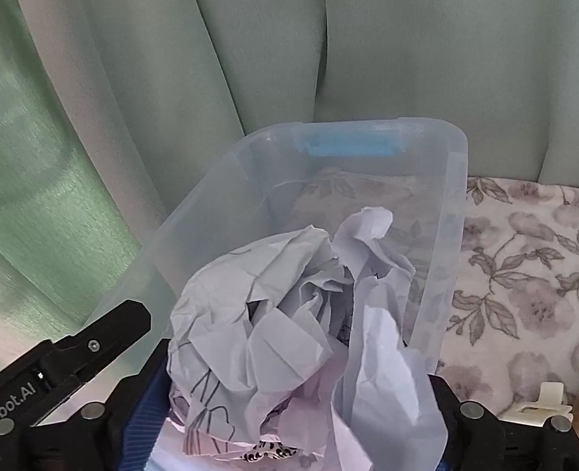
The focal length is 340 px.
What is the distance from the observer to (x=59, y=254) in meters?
0.305

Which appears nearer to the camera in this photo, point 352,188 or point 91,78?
point 91,78

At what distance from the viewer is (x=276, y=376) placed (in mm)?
87

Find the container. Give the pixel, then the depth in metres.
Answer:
(452, 208), 0.173 metres

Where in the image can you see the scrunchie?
(267, 454)

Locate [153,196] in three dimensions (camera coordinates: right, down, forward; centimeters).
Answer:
(-13.3, -3.9, 30.6)

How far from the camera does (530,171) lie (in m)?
0.347

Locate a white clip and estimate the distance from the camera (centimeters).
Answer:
[545, 404], 19.2 centimeters

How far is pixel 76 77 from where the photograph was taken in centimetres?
21.3

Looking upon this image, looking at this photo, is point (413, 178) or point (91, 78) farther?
point (413, 178)

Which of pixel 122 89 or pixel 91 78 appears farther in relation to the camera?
pixel 122 89

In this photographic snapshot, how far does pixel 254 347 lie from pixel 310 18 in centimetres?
35.5

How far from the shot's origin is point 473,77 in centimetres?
29.1

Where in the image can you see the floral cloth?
[572, 279]

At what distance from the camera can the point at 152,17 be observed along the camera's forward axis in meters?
0.255

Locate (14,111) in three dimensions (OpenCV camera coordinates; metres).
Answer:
(-0.260, -0.124, 0.222)

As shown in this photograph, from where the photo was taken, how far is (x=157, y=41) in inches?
10.69

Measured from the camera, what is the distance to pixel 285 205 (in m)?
0.369

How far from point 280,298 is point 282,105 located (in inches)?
13.42

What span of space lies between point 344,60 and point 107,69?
0.256 meters

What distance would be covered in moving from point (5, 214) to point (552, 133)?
603mm
